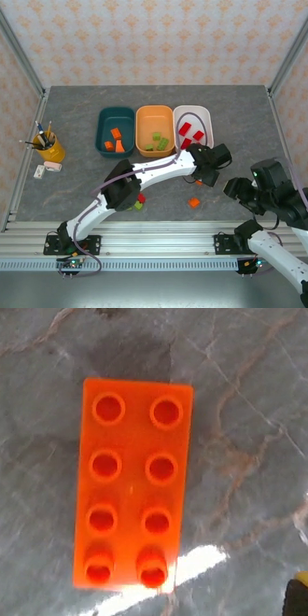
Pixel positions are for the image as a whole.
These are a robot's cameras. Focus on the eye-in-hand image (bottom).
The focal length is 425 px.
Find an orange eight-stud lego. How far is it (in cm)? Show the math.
Position in the image: (133, 485)
Opposite edges: (124, 587), (139, 382)
Size in the image = √((139 − 124)² + (587 − 382)²) = 206 px
Actual size ≈ 6.1 cm
Depth = focal length × actual size / size in the image = 425 × 6.1 / 206 = 12.6 cm
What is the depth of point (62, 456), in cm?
13.3
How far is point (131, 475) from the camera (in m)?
0.12
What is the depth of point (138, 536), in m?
0.12
